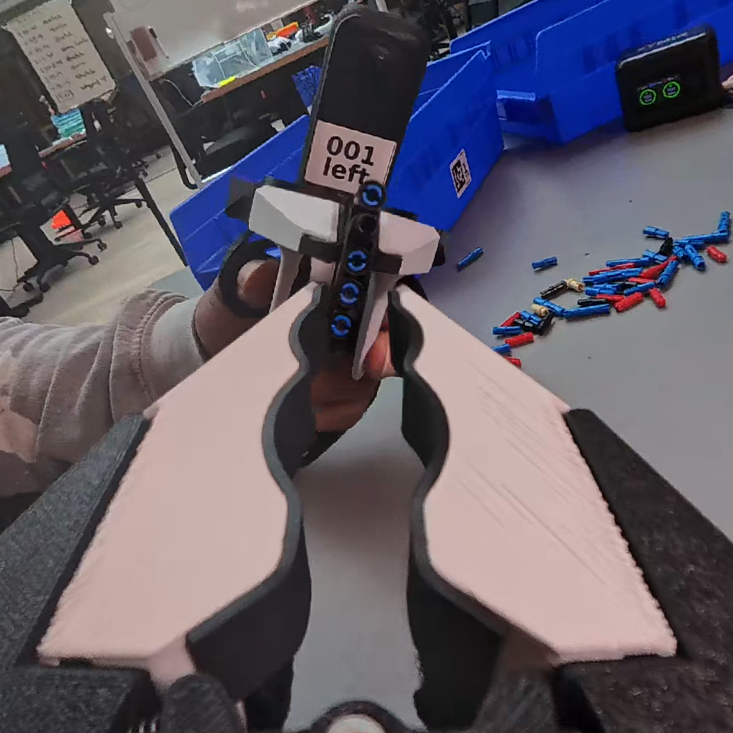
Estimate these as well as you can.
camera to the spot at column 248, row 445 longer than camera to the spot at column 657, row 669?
yes
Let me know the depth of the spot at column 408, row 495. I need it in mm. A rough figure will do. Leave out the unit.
284
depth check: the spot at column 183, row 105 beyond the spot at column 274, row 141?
yes
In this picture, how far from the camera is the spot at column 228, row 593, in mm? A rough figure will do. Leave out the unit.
69
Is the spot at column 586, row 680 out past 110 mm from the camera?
no
